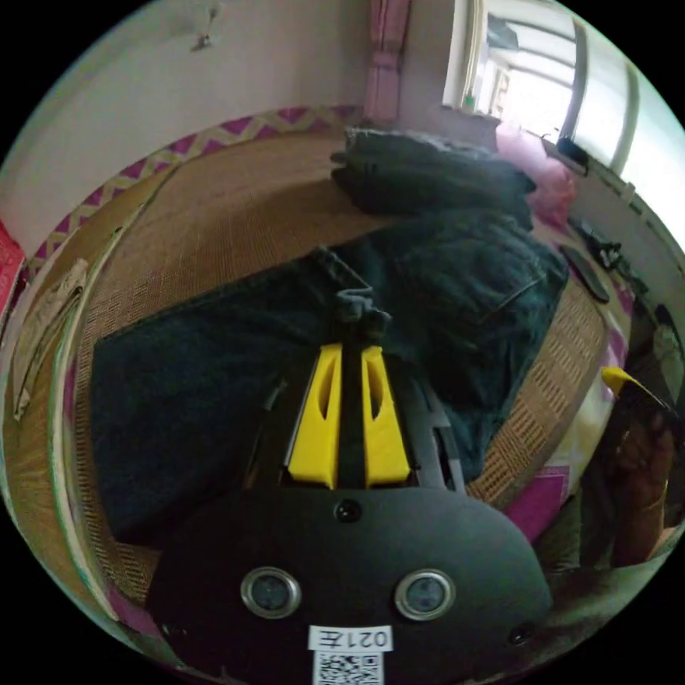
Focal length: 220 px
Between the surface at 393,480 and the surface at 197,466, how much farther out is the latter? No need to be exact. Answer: 103 millimetres behind.
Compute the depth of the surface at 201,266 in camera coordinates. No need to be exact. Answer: Close to 325 millimetres.
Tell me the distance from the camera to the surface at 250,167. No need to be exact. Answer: It's about 639 millimetres away.
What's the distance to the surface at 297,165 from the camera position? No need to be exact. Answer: 606 millimetres.
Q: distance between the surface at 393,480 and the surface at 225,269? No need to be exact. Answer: roughly 363 millimetres
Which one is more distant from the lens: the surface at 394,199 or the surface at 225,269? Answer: That would be the surface at 394,199.
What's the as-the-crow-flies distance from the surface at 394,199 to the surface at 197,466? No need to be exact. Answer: Best guess: 504 millimetres.
